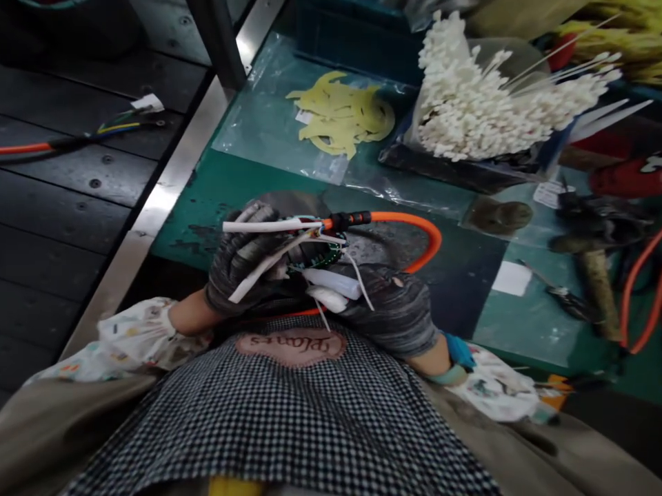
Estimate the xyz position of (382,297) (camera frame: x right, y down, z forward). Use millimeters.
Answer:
(43, 56, 198)

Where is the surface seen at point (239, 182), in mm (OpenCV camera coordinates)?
(-135, -129, 302)

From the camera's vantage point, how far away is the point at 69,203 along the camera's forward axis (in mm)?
262

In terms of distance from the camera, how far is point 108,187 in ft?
0.882

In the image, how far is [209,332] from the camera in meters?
0.276

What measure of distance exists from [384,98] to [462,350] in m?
0.453

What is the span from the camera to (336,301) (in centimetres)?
21.5

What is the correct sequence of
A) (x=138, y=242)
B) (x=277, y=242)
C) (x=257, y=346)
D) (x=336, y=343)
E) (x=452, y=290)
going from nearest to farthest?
(x=277, y=242) → (x=257, y=346) → (x=336, y=343) → (x=138, y=242) → (x=452, y=290)

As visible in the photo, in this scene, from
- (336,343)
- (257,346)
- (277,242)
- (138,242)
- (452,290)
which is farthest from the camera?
(452,290)

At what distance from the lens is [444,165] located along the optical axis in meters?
0.328

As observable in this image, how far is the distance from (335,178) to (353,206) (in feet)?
0.199

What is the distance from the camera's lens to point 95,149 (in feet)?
0.864

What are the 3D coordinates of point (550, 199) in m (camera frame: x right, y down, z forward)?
(0.336, -0.101, 0.411)

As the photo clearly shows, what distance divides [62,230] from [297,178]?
377mm

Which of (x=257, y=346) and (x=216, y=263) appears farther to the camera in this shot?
(x=257, y=346)

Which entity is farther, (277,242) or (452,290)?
(452,290)

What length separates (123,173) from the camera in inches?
10.77

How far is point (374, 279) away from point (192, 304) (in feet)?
0.679

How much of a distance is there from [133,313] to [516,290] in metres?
0.545

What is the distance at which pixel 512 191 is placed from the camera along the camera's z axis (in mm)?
391

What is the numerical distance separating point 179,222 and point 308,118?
0.929 ft

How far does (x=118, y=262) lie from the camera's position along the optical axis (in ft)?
0.891

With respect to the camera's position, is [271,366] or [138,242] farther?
[138,242]
